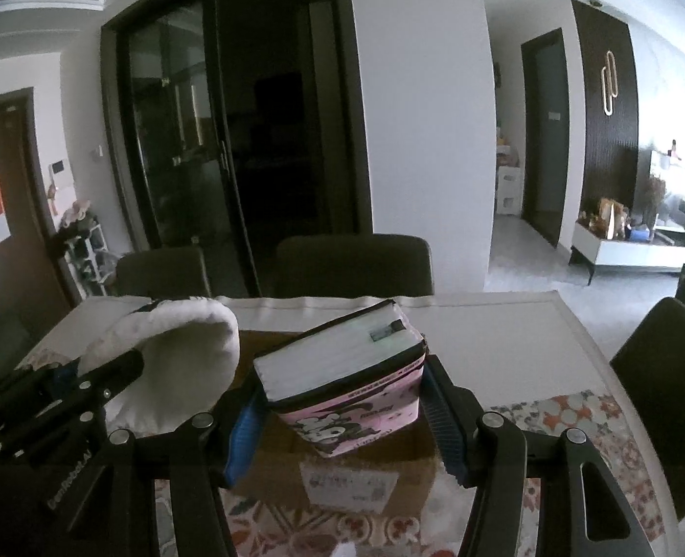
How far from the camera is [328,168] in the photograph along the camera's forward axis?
58.73 inches

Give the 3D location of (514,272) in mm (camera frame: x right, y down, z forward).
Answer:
(1343, -51, 2082)

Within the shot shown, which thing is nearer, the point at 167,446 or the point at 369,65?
the point at 167,446

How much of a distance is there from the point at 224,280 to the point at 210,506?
1.97 metres

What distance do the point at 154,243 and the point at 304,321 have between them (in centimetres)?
170.9

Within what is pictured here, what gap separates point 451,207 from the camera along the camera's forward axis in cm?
133.3

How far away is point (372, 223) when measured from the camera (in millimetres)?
1422

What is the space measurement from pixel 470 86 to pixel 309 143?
0.85 meters

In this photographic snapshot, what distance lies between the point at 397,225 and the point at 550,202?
2.20 m

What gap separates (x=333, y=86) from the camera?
1274 mm

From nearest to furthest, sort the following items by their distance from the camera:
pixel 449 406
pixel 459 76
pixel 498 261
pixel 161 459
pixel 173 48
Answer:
pixel 161 459 → pixel 449 406 → pixel 459 76 → pixel 173 48 → pixel 498 261

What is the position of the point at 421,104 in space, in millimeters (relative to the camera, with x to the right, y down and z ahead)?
(339, -753, 1122)

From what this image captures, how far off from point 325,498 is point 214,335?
0.20 metres

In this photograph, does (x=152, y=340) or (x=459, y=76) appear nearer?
(x=152, y=340)

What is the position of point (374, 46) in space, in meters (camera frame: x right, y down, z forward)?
(0.131, -0.998, 1.011)

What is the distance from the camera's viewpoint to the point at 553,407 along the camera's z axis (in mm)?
331

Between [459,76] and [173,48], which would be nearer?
[459,76]

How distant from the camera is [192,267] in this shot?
745mm

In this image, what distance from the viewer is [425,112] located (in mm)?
1135

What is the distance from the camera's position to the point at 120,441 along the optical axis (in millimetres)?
57

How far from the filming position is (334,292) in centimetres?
68.0

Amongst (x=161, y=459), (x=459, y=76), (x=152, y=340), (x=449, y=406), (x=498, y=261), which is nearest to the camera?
(x=161, y=459)

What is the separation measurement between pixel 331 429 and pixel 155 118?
1.97 m
